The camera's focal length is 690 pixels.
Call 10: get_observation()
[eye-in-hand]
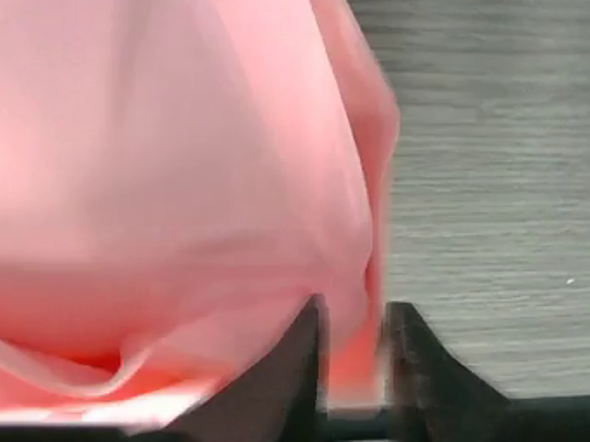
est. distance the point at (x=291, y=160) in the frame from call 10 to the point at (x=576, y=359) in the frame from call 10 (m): 0.15
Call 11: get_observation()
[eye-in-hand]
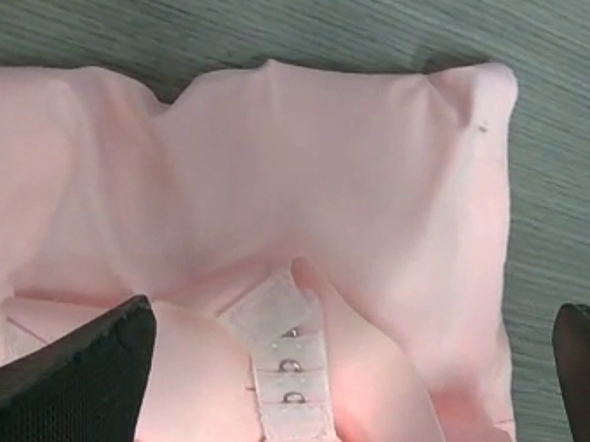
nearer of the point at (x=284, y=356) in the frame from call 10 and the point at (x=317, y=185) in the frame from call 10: point at (x=284, y=356) in the frame from call 10
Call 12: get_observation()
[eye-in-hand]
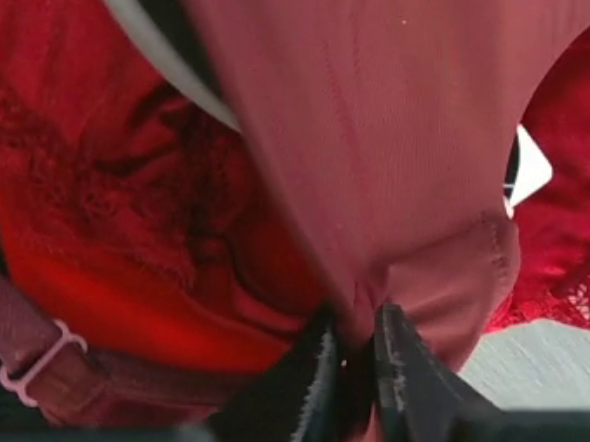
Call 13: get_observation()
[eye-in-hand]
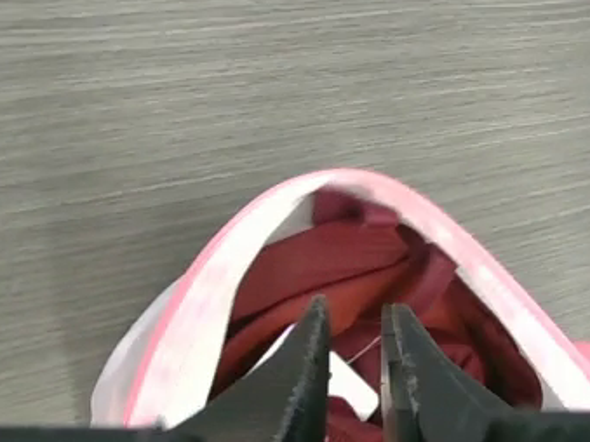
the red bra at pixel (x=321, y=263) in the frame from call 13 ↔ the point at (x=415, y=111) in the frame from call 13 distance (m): 0.14
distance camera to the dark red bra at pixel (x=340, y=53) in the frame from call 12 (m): 0.15
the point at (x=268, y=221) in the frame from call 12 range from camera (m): 0.17
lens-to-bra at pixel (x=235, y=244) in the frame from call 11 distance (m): 0.18
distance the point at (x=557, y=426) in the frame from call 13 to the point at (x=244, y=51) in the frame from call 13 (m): 0.30
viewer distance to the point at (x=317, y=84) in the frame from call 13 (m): 0.33
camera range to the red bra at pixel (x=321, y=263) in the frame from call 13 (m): 0.23
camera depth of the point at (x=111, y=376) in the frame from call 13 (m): 0.29
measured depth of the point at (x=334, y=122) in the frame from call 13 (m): 0.33
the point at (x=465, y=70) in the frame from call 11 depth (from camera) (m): 0.20
